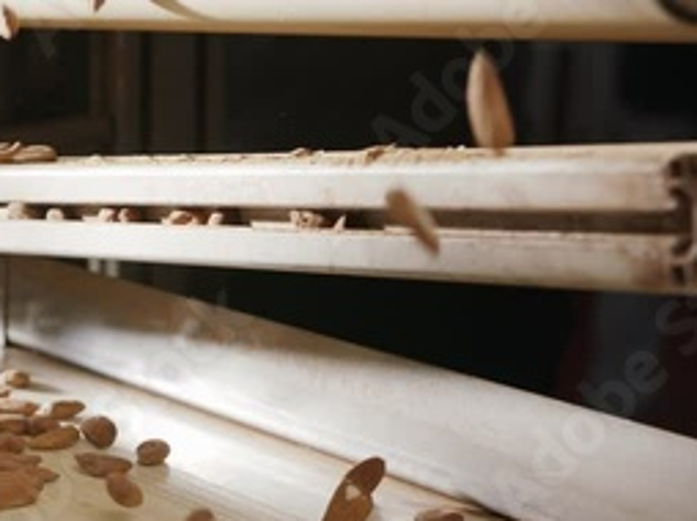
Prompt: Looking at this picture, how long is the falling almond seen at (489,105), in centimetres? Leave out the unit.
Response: 2.3

